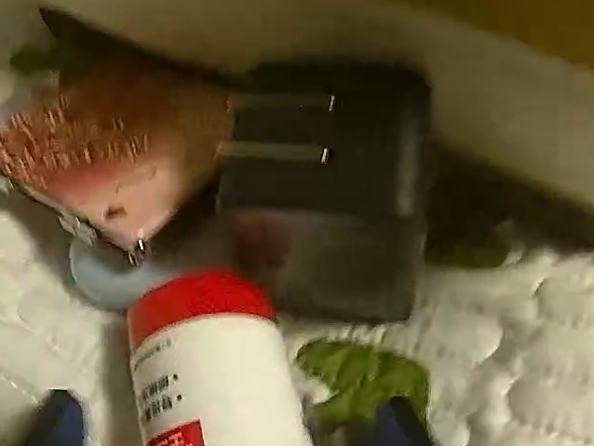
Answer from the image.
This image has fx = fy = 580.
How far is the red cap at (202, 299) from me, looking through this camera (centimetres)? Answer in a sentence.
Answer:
The range from the camera to the red cap at (202, 299) is 12cm.
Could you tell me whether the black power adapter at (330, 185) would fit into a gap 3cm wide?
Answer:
no
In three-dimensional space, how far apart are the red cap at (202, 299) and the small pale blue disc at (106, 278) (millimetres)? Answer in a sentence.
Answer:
Going straight from the red cap at (202, 299) to the small pale blue disc at (106, 278) covers 32mm.
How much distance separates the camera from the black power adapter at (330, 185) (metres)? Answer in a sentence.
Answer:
Relative to the camera, the black power adapter at (330, 185) sits at a depth of 0.11m.
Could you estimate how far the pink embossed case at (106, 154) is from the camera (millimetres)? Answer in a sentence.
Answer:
Measured from the camera, the pink embossed case at (106, 154) is 145mm away.
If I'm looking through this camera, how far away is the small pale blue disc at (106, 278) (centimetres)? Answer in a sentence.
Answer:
The small pale blue disc at (106, 278) has a depth from the camera of 14cm.
